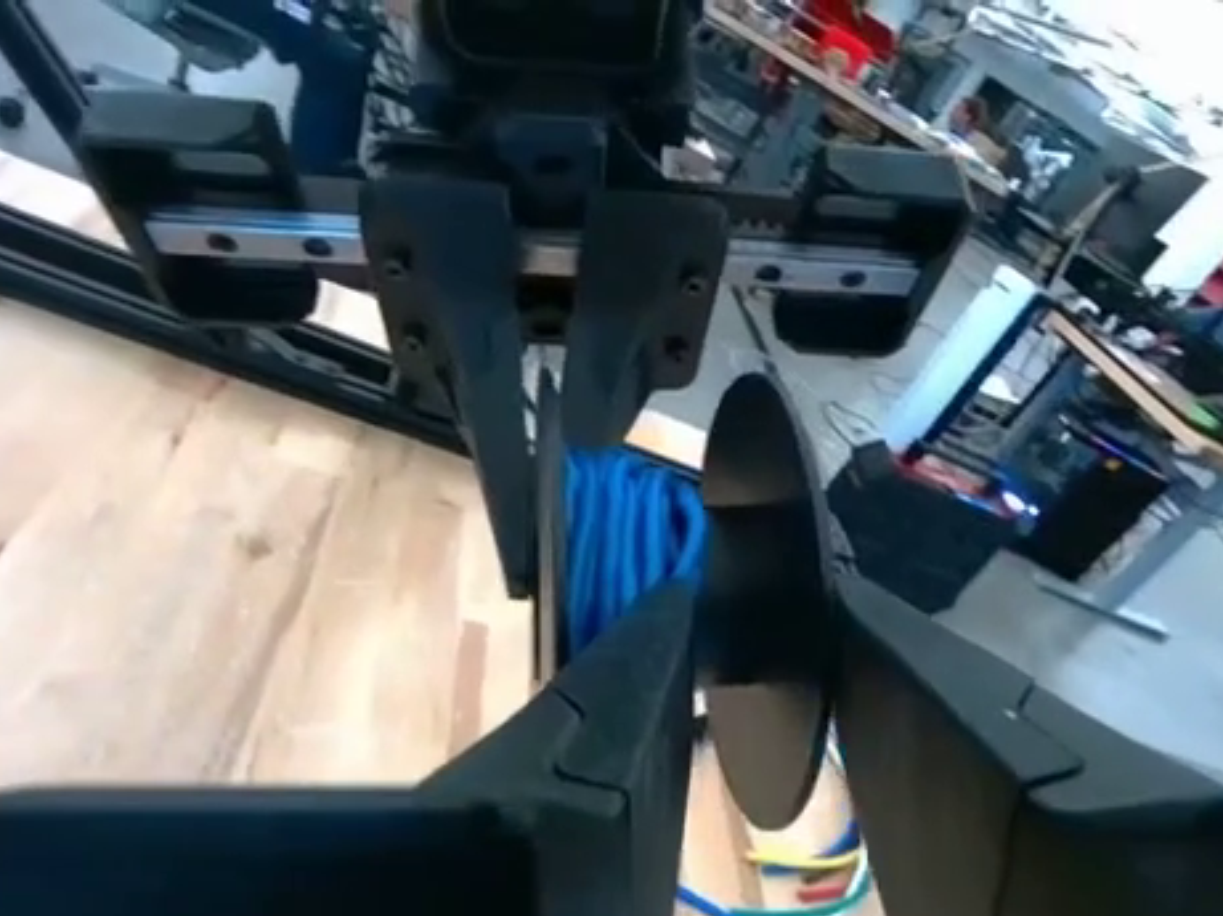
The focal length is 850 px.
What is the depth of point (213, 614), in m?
0.412
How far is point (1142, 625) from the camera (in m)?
3.090
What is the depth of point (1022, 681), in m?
0.074
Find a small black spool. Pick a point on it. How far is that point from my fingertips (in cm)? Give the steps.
Where the fingertips would meet: at (757, 613), depth ≈ 10.9 cm
Small black spool: at (768, 638), depth ≈ 11.3 cm
Forward = object depth − fingertip depth = 11.3 − 10.9 = 0.4 cm
Right of the fingertips ≈ 0.2 cm
Down from the fingertips ≈ 0.4 cm
Distance = √(forward² + right² + down²) = √(0.4² + 0.2² + 0.4²) = 0.6 cm
